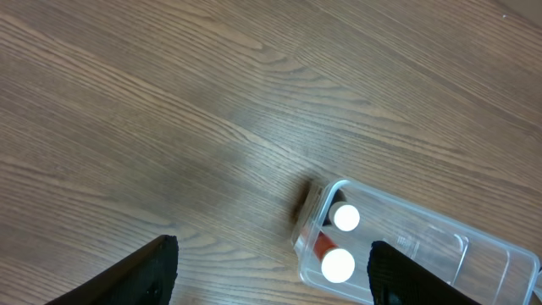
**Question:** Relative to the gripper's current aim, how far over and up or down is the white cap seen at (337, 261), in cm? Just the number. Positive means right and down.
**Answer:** (6.7, 14.9)

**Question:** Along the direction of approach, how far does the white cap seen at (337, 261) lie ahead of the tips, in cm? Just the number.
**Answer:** 13.1

